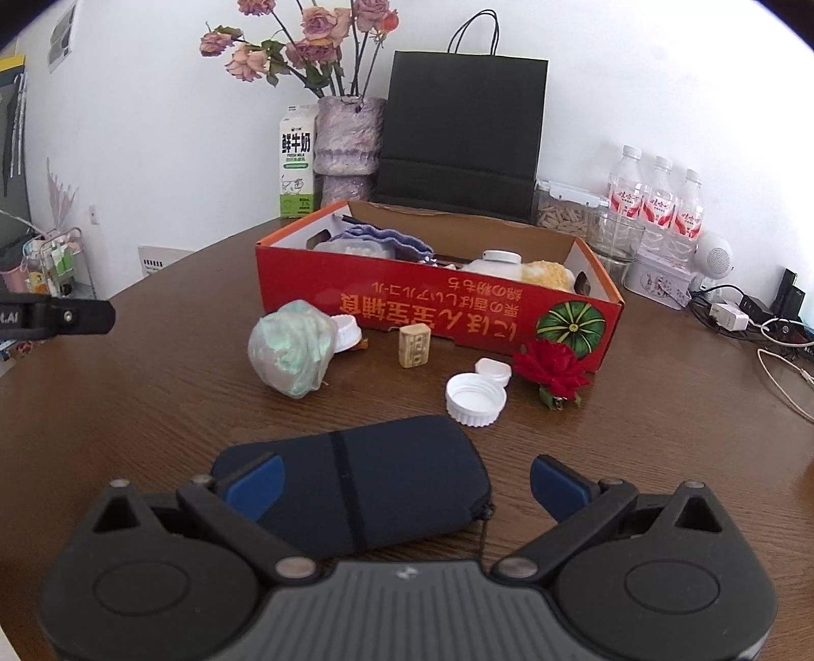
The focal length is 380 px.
[request] Edge to edge, how wide is the small tan block seen at (414, 346)? Roughly is fine.
[reply] around 25 mm
[request] how wide would u say the crumpled pale green bag seen at (292, 351) is
Roughly is fine.
[reply] around 59 mm
[request] Of the two, the black paper bag seen at (460, 132) and the smaller white lid seen at (493, 370), which is closest to the camera?
[reply] the smaller white lid
[request] What distance separates the red fabric rose seen at (552, 369) from the camera? Roughly is fine.
[reply] around 266 mm
[request] Camera distance of the milk carton seen at (296, 163)? Roughly is fine.
[reply] around 635 mm
[request] Tell me which of the white jar seen at (496, 265) and the red cardboard box seen at (458, 310) sits nearer to the lens.
[reply] the red cardboard box
